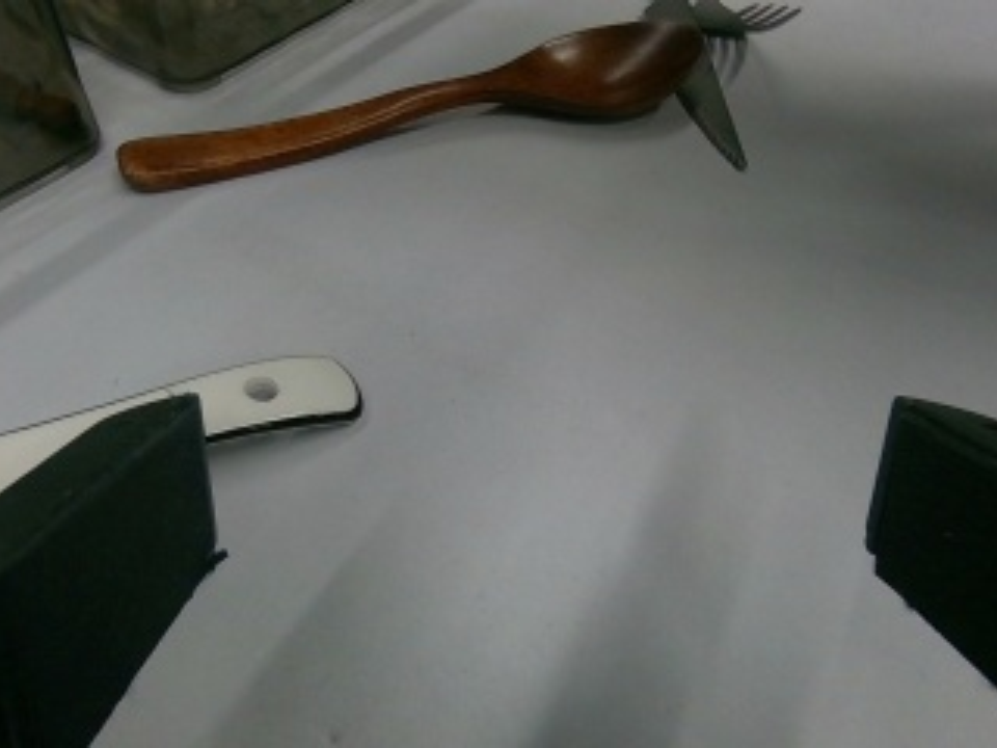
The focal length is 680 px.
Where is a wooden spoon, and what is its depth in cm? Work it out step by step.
Position in the image: (605, 70)
Endpoints: (120, 150), (695, 58)
Apparent span = sqrt((695 - 120)^2 + (150 - 58)^2) = 582 px
True span: about 17.3 cm
Distance from the camera = focal length * true span / apparent span = 680 * 17.3 / 582 = 20.2 cm
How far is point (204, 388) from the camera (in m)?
0.128
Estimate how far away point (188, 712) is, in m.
0.106
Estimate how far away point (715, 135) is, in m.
0.221
